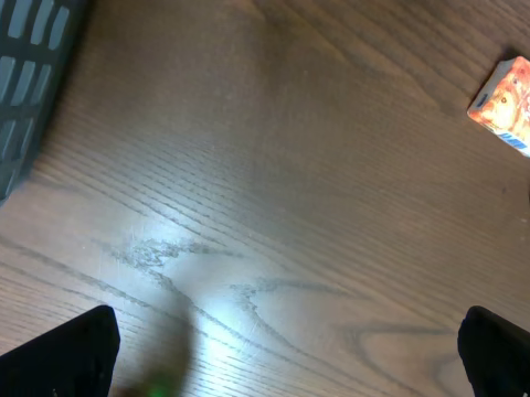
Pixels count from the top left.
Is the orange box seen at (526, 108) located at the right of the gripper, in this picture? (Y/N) Y
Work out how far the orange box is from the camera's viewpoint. 28.3 centimeters
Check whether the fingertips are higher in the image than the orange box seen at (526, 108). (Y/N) N
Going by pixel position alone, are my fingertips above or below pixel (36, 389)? above
